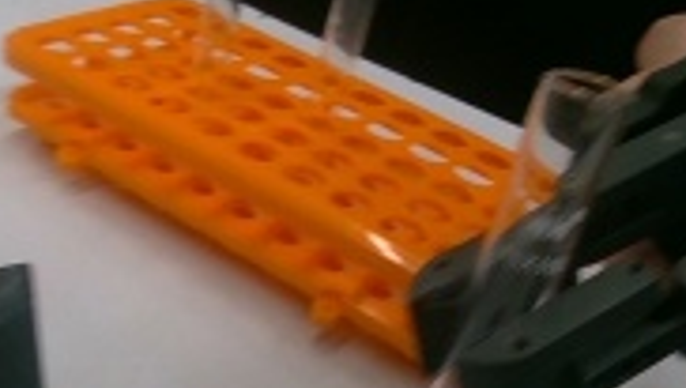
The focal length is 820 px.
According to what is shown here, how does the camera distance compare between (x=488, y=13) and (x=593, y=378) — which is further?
(x=488, y=13)

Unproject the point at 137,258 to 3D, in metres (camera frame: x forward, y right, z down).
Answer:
(0.328, -0.083, 0.026)

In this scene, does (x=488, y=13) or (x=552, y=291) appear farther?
(x=488, y=13)

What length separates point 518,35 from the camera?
3.581 ft

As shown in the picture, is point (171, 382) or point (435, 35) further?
point (435, 35)

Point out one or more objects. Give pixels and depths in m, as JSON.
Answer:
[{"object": "orange rack", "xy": [254, 152], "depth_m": 0.331}]

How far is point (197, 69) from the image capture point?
377mm

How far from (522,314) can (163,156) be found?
237 mm

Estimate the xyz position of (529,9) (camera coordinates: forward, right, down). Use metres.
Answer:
(1.074, 0.232, -0.228)

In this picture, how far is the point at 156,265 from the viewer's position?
0.33 metres

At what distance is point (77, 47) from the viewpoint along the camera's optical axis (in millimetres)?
368

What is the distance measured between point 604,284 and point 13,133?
0.31 meters

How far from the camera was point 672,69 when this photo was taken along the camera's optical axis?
0.20 meters

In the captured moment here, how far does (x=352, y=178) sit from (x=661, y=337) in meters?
0.19

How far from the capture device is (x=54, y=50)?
355mm

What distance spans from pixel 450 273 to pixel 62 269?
0.633 ft

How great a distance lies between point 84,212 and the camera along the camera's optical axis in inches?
13.57

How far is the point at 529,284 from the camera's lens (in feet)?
0.49
